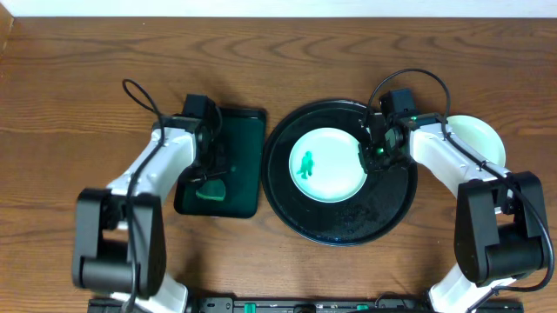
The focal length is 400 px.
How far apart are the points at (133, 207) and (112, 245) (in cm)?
6.9
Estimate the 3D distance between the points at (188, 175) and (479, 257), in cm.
54.6
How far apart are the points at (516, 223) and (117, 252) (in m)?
0.490
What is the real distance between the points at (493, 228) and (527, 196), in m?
0.055
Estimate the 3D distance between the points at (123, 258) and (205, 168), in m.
0.327
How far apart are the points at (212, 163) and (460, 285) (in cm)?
48.1
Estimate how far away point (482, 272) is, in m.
0.469
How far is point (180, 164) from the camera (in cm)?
59.6
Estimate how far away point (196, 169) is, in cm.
76.3
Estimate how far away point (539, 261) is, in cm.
47.1
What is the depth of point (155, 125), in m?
0.631
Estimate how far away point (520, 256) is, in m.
0.469
